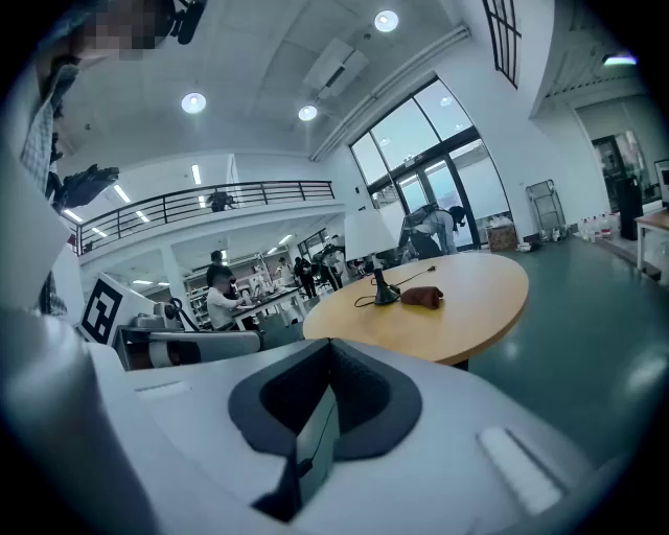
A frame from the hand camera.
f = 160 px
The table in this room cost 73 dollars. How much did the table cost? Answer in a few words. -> 73 dollars
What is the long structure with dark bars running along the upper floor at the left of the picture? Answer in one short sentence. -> It is a railing.
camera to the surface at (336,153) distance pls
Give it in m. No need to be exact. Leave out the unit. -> 4.5
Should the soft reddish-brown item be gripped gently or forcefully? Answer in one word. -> Gently
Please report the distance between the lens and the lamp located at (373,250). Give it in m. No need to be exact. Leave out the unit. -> 0.5
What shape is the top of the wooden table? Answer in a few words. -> Round, like a disc
